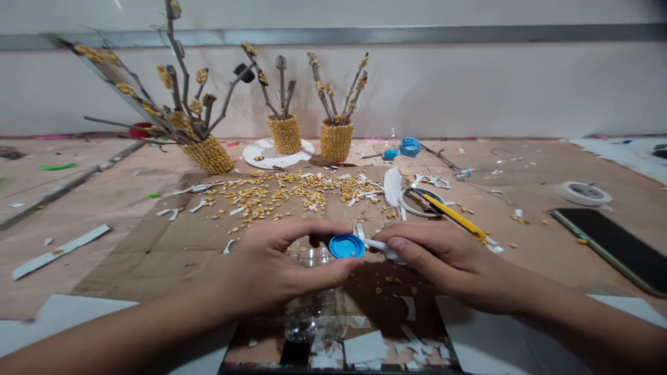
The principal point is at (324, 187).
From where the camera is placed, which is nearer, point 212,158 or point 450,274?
point 450,274

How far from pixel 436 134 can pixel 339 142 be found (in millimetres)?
383

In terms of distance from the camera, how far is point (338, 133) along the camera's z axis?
0.357 m

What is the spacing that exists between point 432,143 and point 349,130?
0.338m

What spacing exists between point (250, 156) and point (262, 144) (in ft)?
0.267

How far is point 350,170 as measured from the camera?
16.12 inches

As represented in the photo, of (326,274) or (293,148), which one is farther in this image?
(293,148)

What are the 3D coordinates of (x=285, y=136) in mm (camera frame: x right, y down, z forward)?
(-99, -173, 416)

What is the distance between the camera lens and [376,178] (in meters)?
0.385

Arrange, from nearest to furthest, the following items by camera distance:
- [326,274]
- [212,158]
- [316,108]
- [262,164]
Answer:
[326,274] < [212,158] < [262,164] < [316,108]

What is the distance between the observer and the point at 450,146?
1.694 ft

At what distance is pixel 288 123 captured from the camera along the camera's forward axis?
391 mm

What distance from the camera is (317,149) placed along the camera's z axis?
0.497 metres

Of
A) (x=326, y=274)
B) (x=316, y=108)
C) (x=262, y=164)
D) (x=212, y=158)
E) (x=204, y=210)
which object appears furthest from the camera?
(x=316, y=108)

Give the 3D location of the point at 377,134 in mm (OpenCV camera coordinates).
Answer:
(173, -230, 535)

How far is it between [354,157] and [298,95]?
27.8cm

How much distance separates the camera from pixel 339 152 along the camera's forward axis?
40.9 cm

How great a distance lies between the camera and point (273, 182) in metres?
0.380

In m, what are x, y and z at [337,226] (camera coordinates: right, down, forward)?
(0.012, 0.047, 0.150)

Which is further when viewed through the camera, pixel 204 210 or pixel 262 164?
pixel 262 164

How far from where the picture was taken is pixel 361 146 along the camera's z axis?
0.504 meters

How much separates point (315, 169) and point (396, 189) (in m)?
0.197

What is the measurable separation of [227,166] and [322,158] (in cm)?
24.3
